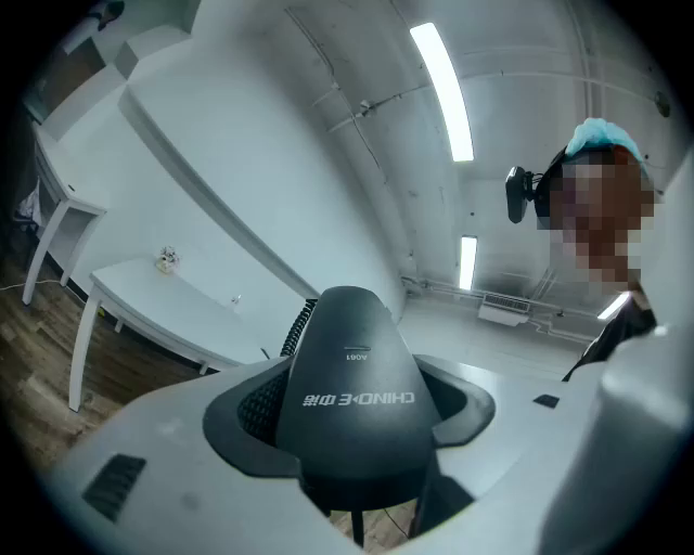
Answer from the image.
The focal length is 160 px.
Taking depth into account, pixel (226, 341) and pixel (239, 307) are 0.8 metres apart.
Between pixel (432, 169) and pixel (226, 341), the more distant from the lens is pixel (432, 169).
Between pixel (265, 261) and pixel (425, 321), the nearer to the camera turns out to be pixel (265, 261).
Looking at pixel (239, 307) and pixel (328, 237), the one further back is pixel (328, 237).
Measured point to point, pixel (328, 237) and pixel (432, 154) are 1.6 metres apart.
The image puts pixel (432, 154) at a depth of 1.6 metres.
